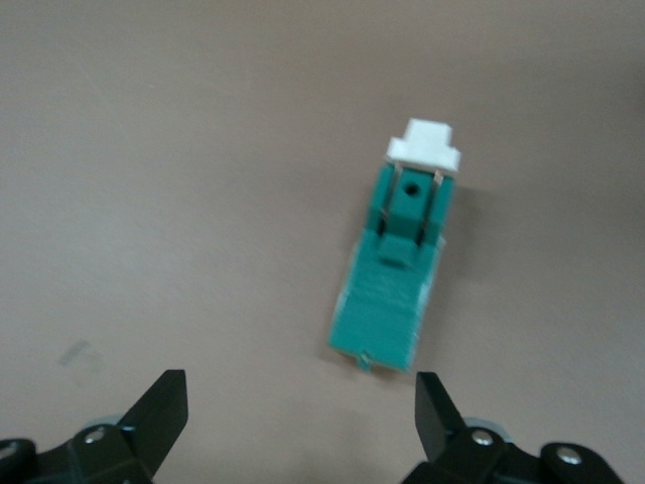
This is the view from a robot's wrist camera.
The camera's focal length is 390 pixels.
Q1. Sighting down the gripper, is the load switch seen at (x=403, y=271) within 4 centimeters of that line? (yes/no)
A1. no

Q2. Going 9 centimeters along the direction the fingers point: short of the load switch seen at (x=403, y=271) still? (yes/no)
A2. no

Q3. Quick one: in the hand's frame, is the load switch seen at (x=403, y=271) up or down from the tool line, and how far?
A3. up 4.4 centimeters

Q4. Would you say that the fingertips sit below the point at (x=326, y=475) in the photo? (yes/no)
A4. no

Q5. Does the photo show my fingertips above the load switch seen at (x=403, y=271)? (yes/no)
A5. no

